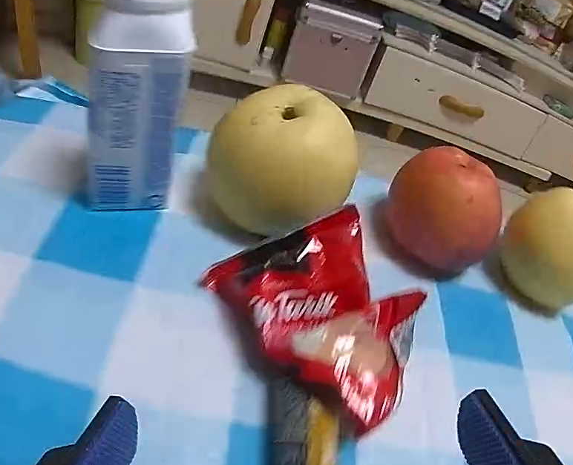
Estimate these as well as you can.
Please tell me the depth of the spot at pixel (142, 49) as seen from the camera. A rough figure will do.
Approx. 18 cm.
Which object lies further away from the lens, the red apple @ (443, 216) or the red crumpled snack wrapper @ (325, 311)?
The red apple.
What's the depth of the white-and-blue bottle @ (139, 82) in this frame? A rough figure will do.
Approx. 19 cm.
How far would I have to move to get from the white-and-blue bottle @ (139, 82) to the red crumpled snack wrapper @ (325, 311) in a straight line? A rough figure will do.
Approx. 13 cm.
distance from the red apple @ (443, 216) to the yellow pear @ (280, 157)? A rough figure will do.
Approx. 10 cm.
The yellow pear @ (280, 157) — depth? A rough figure will do.
Approx. 22 cm.
How far is the spot at pixel (249, 136) from me, looking through this camera? A rough figure will do.
Approx. 22 cm.
I need the depth offset of the spot at pixel (513, 161) relative to the spot at pixel (502, 314), please. A rough figure will do.
Approx. 107 cm.
